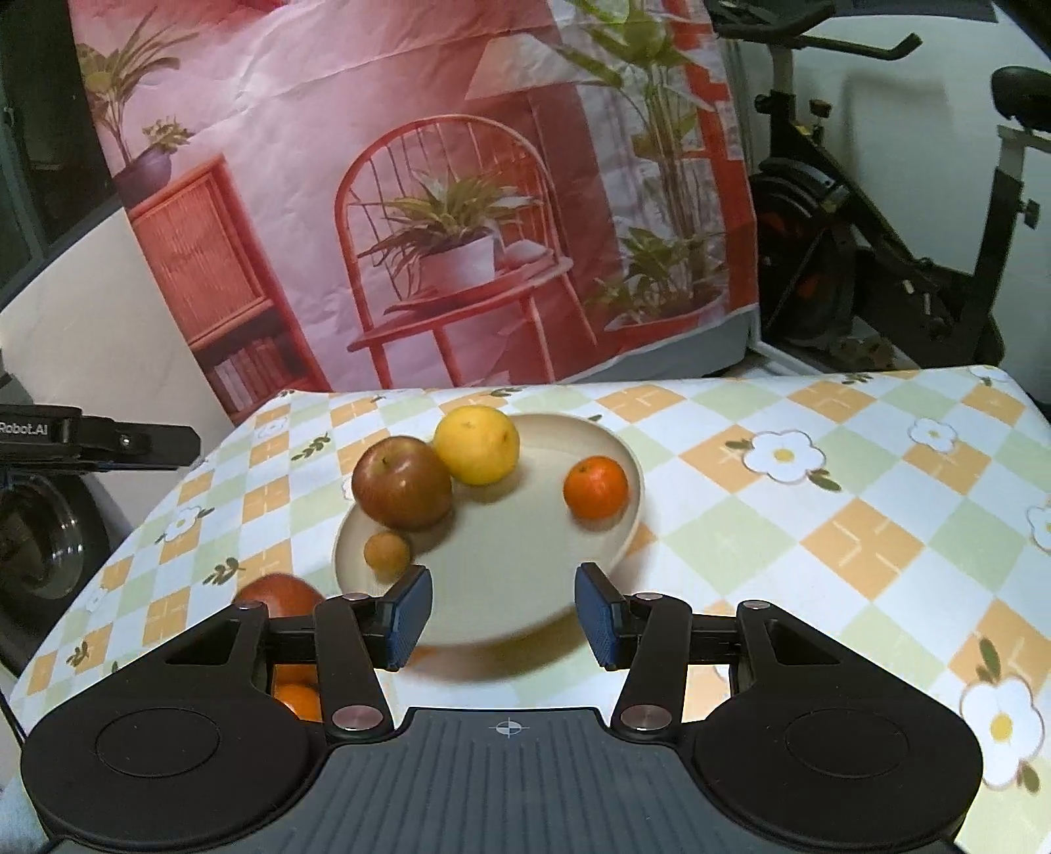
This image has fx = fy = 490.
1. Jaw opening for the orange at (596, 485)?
3.8 centimetres.
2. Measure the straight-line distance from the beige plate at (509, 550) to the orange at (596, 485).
6.5 centimetres.
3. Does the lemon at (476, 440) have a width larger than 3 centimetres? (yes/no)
Yes.
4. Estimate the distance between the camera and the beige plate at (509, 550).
28.9 centimetres.
